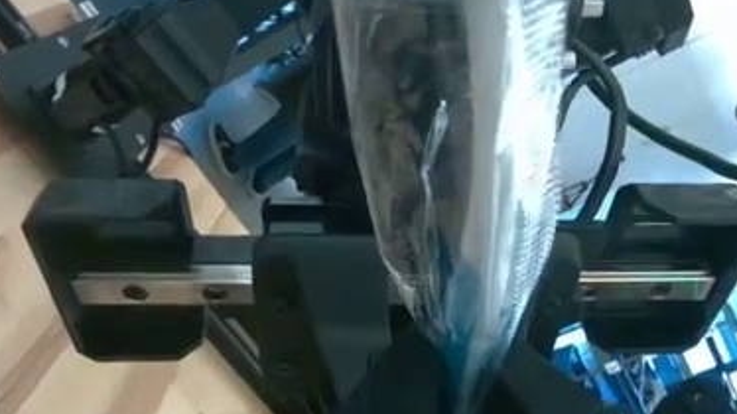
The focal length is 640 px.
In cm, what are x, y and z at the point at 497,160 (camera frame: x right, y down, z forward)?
(1.8, -0.6, 8.9)

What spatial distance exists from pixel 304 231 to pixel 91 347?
0.235 feet

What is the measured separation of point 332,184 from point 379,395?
0.104 metres

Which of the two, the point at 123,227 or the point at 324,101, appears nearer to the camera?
the point at 123,227

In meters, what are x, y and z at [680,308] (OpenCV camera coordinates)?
(0.093, 0.030, 0.183)

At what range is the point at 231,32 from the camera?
0.499 metres

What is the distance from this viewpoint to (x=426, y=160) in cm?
9.6

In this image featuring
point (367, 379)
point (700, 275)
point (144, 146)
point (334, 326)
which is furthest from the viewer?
point (144, 146)

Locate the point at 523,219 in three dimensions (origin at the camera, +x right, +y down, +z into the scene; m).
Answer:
(0.022, 0.002, 0.091)

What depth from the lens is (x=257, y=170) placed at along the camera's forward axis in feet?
8.504

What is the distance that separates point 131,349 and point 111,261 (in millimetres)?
35

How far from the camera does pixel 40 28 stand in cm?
59.3

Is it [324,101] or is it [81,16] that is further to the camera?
[81,16]

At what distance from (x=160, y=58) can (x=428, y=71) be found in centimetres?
43.5

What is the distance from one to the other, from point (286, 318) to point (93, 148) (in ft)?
1.499

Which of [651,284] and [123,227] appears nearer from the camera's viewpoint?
[123,227]

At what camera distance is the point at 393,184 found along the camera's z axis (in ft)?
0.325

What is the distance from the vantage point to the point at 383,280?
5.73 inches

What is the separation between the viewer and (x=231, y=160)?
250.7cm

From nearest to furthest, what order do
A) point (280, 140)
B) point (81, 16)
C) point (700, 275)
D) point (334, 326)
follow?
1. point (334, 326)
2. point (700, 275)
3. point (81, 16)
4. point (280, 140)

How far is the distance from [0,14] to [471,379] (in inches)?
22.96

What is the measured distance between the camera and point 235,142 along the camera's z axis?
257.7 cm

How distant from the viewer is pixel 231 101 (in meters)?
2.804
